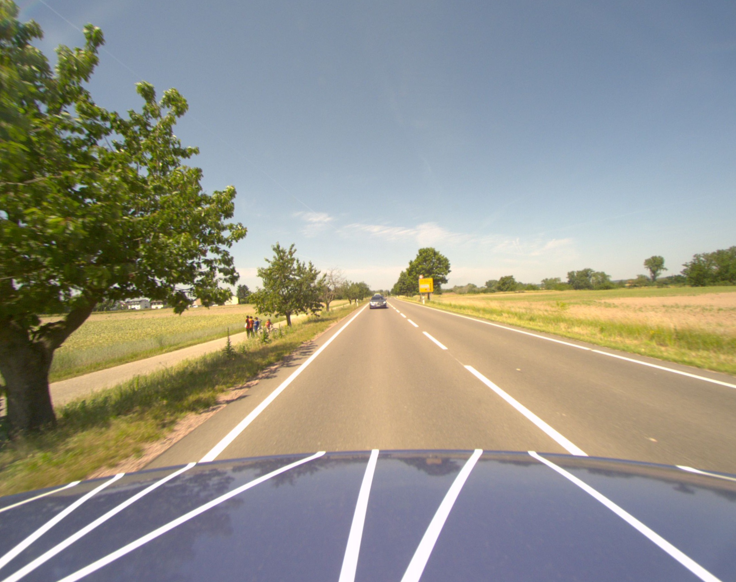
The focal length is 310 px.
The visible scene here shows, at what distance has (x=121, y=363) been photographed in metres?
14.0

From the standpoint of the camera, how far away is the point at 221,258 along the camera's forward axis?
6472mm

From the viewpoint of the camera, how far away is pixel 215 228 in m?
6.15

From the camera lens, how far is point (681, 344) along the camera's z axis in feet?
26.5

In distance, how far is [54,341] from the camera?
5436 mm

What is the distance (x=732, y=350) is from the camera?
7091 millimetres

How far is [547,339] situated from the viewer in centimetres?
984

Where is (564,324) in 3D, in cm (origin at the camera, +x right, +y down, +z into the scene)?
(849, 145, 1295)

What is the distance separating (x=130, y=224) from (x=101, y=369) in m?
10.7

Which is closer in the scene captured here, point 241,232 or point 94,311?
point 94,311

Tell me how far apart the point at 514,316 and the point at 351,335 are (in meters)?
11.6

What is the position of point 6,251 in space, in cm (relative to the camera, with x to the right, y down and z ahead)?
(-409, -44, 359)

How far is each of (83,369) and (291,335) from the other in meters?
8.11

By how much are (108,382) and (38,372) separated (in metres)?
7.32

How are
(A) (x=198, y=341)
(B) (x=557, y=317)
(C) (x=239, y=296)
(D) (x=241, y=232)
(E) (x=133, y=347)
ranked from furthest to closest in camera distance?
(A) (x=198, y=341) > (E) (x=133, y=347) > (B) (x=557, y=317) > (C) (x=239, y=296) > (D) (x=241, y=232)

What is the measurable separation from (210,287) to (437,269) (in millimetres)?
50220

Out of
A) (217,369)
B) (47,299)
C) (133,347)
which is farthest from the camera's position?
(133,347)

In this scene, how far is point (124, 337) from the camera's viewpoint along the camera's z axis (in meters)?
16.8

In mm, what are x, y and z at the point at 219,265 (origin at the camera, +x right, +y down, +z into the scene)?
(-3031, -516, 6338)

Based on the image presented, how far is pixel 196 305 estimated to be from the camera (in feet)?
17.9

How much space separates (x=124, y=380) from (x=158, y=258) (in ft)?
28.3

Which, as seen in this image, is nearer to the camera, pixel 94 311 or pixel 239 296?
pixel 94 311

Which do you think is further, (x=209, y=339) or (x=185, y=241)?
(x=209, y=339)
